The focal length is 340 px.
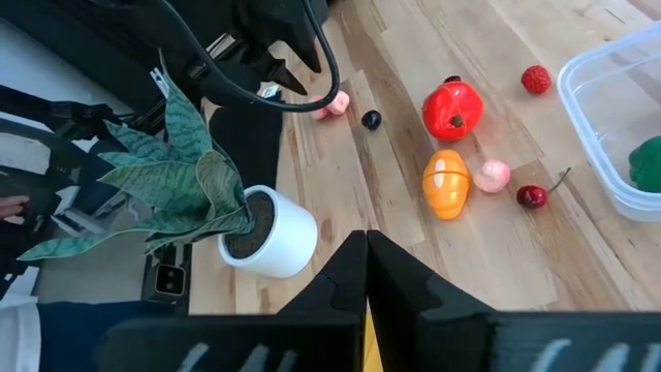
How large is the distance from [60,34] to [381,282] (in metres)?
2.956

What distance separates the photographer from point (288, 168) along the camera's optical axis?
49.5 cm

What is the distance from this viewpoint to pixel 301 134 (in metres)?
0.514

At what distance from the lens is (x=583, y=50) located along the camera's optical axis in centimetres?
33.4

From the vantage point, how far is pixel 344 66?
52.6 centimetres

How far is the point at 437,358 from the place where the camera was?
0.050 m

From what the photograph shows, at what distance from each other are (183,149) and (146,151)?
0.053 m

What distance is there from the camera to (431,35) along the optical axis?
1.486ft

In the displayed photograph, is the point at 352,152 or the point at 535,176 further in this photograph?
the point at 352,152

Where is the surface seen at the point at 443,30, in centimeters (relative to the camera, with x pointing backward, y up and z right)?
(-44.6, 20.8, 14.2)

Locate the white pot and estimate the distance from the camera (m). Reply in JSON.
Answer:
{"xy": [274, 234], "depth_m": 0.354}

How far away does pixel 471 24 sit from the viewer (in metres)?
0.424

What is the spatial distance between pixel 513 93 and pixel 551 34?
0.078 metres

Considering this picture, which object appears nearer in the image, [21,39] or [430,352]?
[430,352]

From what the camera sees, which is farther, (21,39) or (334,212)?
(21,39)

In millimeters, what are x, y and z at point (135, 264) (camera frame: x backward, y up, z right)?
(-2220, -517, -1341)

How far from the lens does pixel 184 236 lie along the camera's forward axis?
0.297 metres

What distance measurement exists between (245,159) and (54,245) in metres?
0.305
